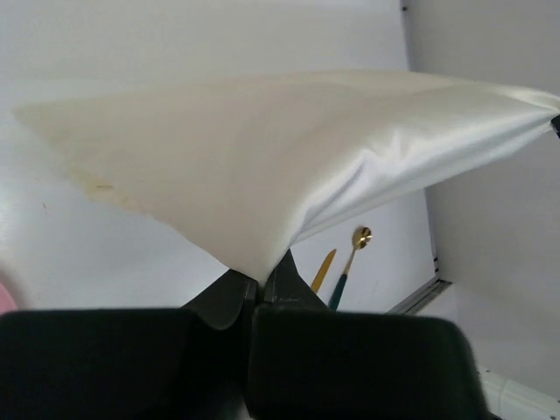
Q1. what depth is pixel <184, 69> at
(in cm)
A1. 44.2 cm

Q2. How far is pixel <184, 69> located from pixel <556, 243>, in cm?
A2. 78.1 cm

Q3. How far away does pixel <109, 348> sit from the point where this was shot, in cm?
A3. 3.2 cm

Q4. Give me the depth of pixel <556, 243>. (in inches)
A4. 27.6 in

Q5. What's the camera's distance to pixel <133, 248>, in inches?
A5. 16.4 in

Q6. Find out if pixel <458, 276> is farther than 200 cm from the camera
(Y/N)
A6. N

